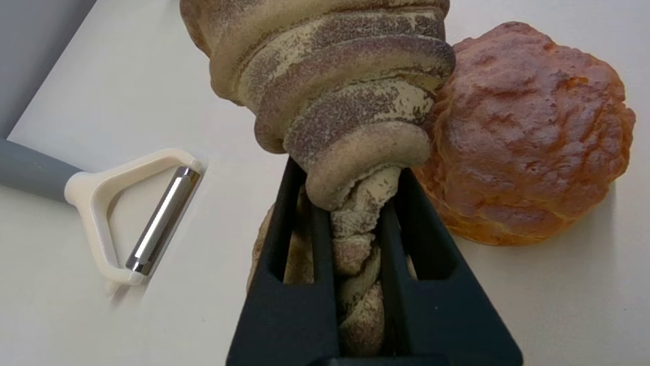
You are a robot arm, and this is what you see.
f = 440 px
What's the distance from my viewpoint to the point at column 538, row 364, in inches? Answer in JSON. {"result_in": 5.7}
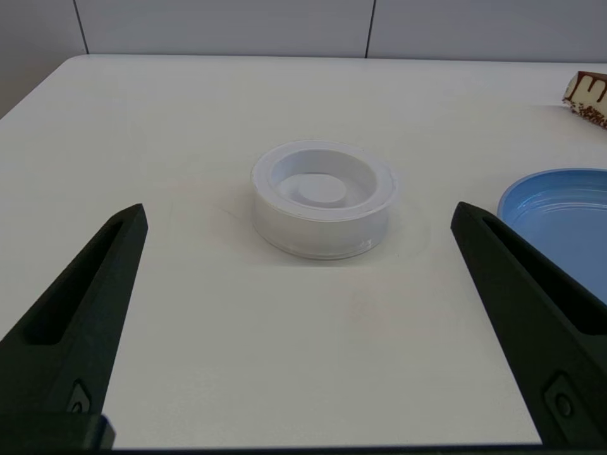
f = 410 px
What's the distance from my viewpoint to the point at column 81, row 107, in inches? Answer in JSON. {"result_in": 17.1}
